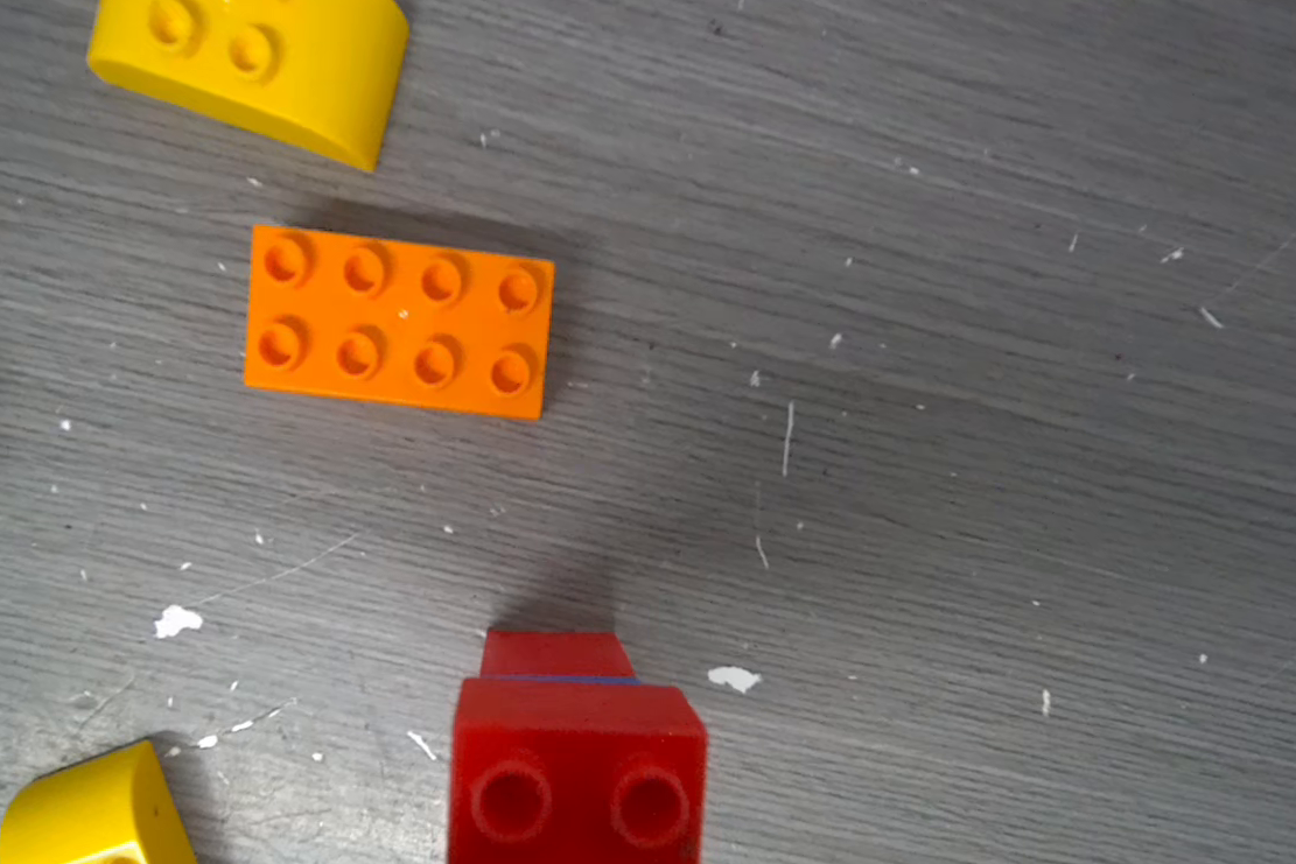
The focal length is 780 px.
Q: how big is the orange brick located at x=391, y=323 lengthwise
Use centimeters. Answer in JSON.
A: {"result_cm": 6.0}
Q: Report the point-to-point distance between the red lego brick located at x=578, y=765 and the orange brick located at x=391, y=323. Use centimeters. Answer in JSON.
A: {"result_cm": 10.5}
Q: Please tell me whether the orange brick located at x=391, y=323 or the red lego brick located at x=578, y=765 is farther from the camera. Answer in JSON.
A: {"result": "orange brick"}
